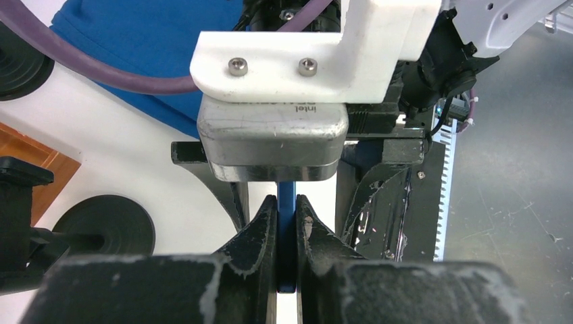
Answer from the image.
Query: What's the z-distance of point (314, 65) from the camera (cm)?
Result: Close to 8.0 cm.
Query: Estimate the distance from the camera to point (257, 56). Answer in cm.
Result: 8.5 cm from the camera.
Query: Give me the range from the camera to point (221, 94). Answer in cm.
Result: Its depth is about 8.0 cm.
